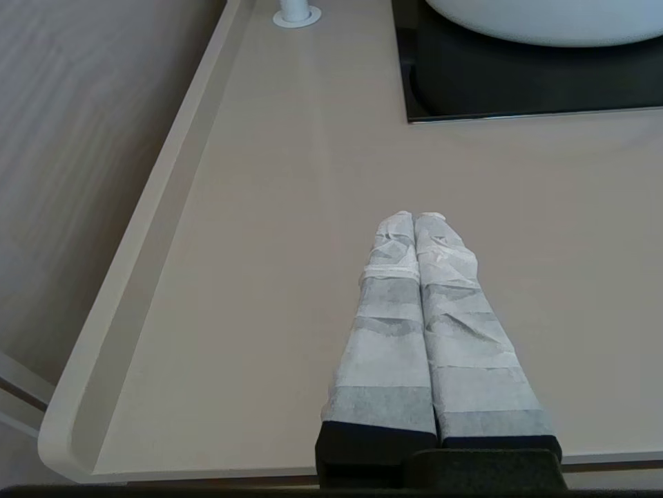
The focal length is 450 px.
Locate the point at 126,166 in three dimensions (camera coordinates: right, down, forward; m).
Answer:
(-0.163, -0.066, 0.380)

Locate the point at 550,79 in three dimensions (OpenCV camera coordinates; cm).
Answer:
(19.8, -15.3, 39.0)

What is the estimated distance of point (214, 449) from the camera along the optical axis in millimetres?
238

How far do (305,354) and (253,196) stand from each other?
143 mm

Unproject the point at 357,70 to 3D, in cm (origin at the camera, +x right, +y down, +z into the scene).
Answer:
(2.7, -17.7, 44.6)

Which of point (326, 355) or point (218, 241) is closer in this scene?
point (326, 355)

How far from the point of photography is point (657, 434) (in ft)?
0.670

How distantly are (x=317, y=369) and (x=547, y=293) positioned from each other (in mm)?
145

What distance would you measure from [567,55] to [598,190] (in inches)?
7.13

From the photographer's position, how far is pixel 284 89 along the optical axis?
0.441 meters

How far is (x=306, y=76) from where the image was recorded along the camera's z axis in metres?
0.451

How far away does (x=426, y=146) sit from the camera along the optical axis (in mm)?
360

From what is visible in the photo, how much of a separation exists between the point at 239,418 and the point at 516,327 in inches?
6.37

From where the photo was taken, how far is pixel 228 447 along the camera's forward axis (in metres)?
0.237

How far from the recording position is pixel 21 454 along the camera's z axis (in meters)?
0.276

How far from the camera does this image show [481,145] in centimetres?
35.2

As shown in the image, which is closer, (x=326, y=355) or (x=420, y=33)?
(x=326, y=355)

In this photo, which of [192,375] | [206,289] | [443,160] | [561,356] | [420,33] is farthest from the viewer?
[420,33]

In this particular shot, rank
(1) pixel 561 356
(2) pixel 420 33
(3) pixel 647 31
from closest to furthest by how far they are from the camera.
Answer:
(1) pixel 561 356 → (3) pixel 647 31 → (2) pixel 420 33

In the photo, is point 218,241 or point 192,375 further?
point 218,241

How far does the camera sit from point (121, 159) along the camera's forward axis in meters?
0.374

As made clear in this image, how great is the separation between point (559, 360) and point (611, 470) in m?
0.057

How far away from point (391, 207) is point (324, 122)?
0.398 ft
